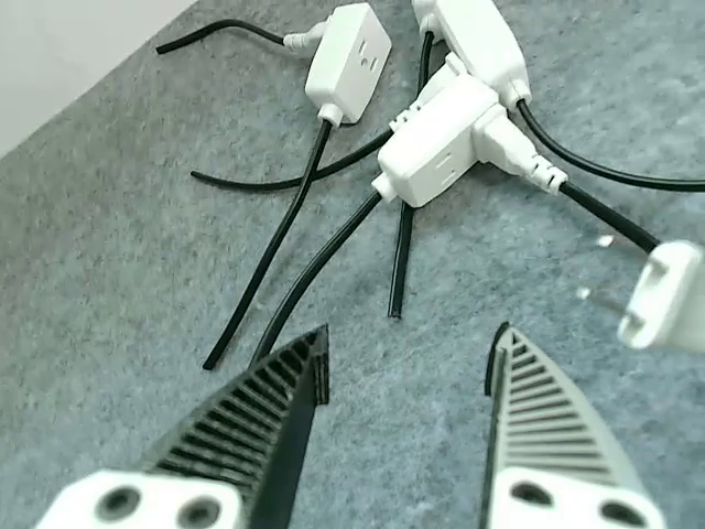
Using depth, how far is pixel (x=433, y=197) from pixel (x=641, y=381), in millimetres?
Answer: The real-world distance between pixel (x=433, y=197) and pixel (x=641, y=381) is approximately 97 millimetres.
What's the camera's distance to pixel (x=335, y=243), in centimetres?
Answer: From where the picture was taken, pixel (x=335, y=243) is about 20.0 centimetres away.
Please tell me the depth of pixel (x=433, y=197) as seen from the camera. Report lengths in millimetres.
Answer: Measured from the camera, pixel (x=433, y=197) is 202 millimetres away.
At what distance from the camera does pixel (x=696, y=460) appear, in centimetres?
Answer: Relative to the camera, pixel (x=696, y=460) sits at a depth of 14.4 centimetres.
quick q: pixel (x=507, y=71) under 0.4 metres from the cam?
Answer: Yes
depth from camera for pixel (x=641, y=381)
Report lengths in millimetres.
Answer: Pixel (x=641, y=381) sits 157 millimetres from the camera.
